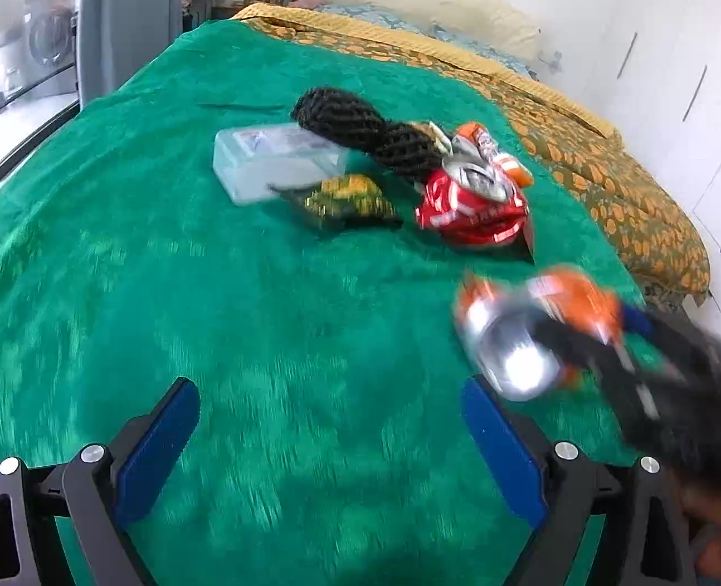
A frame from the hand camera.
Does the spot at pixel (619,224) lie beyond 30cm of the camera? yes
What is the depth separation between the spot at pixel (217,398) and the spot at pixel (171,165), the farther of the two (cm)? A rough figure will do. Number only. 10
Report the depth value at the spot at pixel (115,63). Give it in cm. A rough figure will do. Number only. 103
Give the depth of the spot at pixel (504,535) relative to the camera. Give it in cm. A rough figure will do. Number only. 12
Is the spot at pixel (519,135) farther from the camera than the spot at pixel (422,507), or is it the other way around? spot at pixel (519,135)
